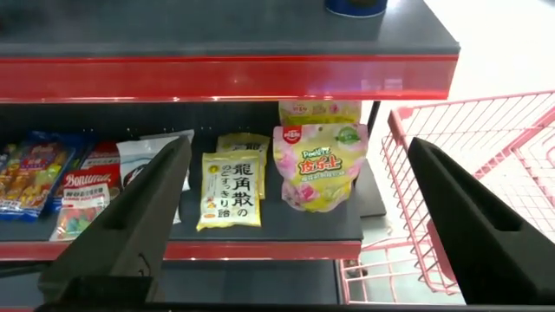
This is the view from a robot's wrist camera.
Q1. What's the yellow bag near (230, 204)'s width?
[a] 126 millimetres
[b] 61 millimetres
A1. a

